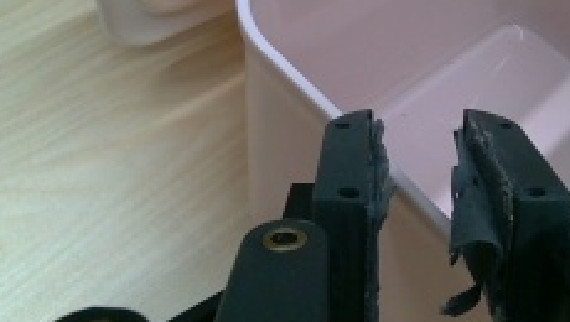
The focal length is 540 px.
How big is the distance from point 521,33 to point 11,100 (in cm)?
26.4

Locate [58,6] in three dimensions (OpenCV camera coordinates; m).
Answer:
(-0.112, -0.079, 0.287)

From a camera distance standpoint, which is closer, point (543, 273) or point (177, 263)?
point (543, 273)

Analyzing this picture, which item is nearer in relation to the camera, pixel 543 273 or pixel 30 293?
pixel 543 273

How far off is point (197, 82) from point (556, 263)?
0.220 meters

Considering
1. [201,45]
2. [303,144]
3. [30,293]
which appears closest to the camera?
[303,144]

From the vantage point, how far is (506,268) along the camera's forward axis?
2.96 inches

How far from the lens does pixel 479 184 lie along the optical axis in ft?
0.292

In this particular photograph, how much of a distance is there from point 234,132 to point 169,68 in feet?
0.159

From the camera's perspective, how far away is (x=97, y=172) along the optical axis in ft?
0.797

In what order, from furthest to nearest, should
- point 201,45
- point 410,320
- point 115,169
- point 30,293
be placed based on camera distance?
point 201,45
point 115,169
point 30,293
point 410,320

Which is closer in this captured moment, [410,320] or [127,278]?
[410,320]

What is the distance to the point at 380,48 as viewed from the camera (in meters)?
0.219

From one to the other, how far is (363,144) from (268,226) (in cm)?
2.3

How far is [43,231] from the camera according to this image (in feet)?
0.752

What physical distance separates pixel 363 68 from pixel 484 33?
10.5cm

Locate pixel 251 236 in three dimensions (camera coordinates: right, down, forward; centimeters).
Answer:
(-0.4, 1.0, 7.4)

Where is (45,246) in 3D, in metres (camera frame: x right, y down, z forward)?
(-0.091, 0.033, 0.226)

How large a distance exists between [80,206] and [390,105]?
0.144 m

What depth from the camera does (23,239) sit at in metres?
0.227

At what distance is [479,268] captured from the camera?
3.10 inches

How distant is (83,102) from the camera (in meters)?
0.260

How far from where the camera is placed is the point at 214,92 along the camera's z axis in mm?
267
